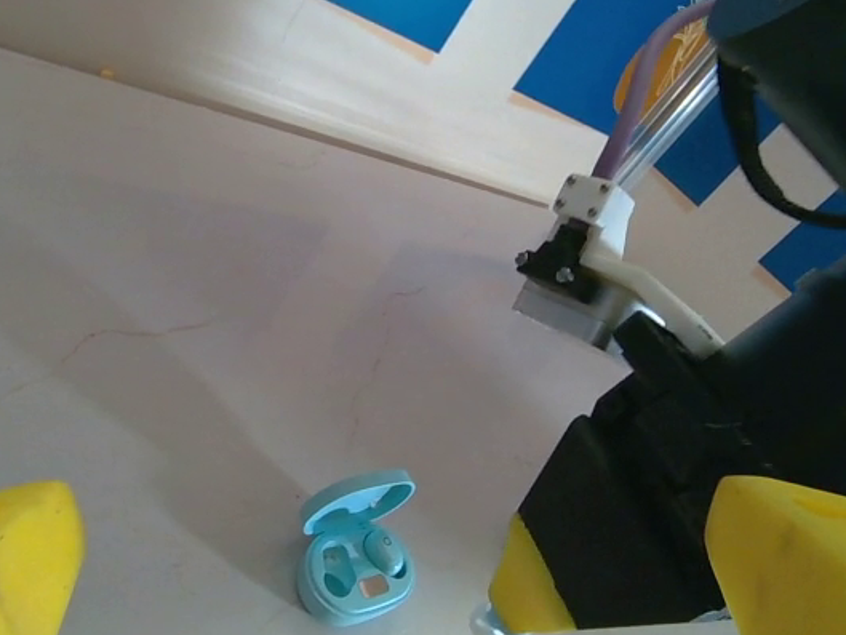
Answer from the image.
measured fingertip distance to the blue earbud seen at [384, 549]: 22.2 cm.
